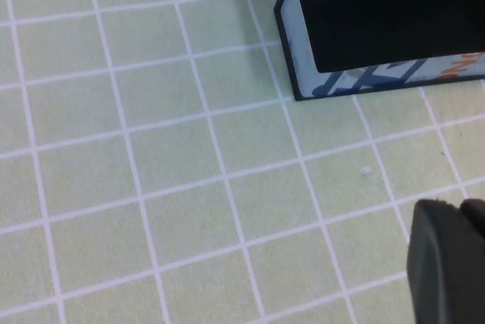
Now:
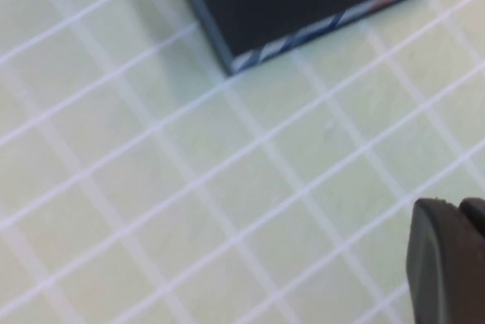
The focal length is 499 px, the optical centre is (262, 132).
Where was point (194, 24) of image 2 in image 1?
[276, 42]
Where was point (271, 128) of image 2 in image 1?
[313, 152]
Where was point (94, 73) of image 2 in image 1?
[173, 52]
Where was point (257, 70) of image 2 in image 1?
[317, 100]
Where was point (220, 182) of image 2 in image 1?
[251, 184]
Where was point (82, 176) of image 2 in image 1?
[128, 133]
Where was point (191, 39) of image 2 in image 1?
[266, 53]
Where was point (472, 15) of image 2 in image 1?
out of view
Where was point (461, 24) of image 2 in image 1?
out of view
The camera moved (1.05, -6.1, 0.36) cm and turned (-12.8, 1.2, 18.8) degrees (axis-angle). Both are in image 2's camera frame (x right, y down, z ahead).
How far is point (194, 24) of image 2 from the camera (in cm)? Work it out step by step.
In image 1: (276, 42)
Lens distortion: small
Corrected for the turn = (276, 42) rotated by (12.8, -1.2, -18.8) degrees = (215, -76)
Disparity in y = -76 − 24 = -100 px
Pixels from centre = -76 − 132 = -208 px
Depth = (focal length × move down − pixels from centre × move ahead) / disparity = (499 × (-6.1) − (-208) × 0.36) / (-100) = (-3043.9 − (-74.88)) / (-100) = -2969.02 / (-100) = 29.7 cm
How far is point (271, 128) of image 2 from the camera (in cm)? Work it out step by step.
In image 1: (313, 152)
Lens distortion: small
Corrected for the turn = (313, 152) rotated by (12.8, -1.2, -18.8) degrees = (289, 25)
Disparity in y = 25 − 128 = -103 px
Pixels from centre = 25 − 132 = -107 px
Depth = (focal length × move down − pixels from centre × move ahead) / disparity = (499 × (-6.1) − (-107) × 0.36) / (-103) = (-3043.9 − (-38.52)) / (-103) = -3005.38 / (-103) = 29.2 cm
